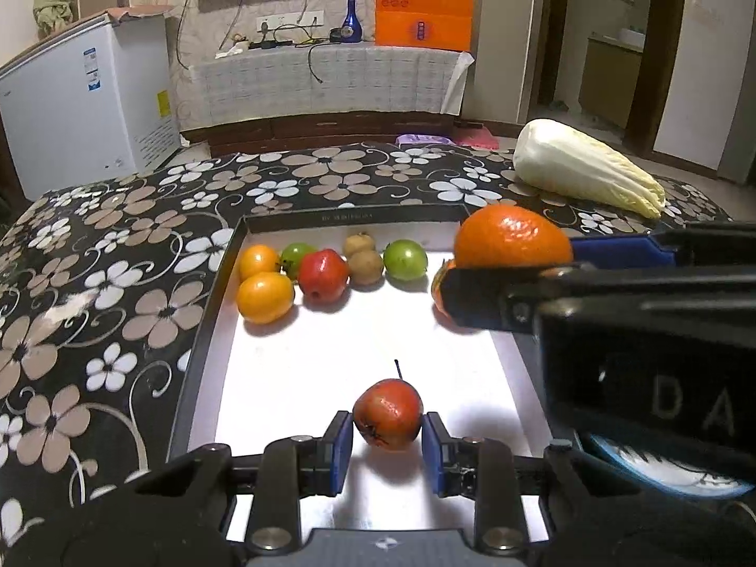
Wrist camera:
The larger red fruit at (387,413) is approximately 0.029 m in width.
Of the pale napa cabbage at (559,160) and the black floral cloth at (86,305), the more remote from the camera is the pale napa cabbage.
Of the orange at (264,297) and the larger red fruit at (387,413), the one in front from the camera's view is the larger red fruit.
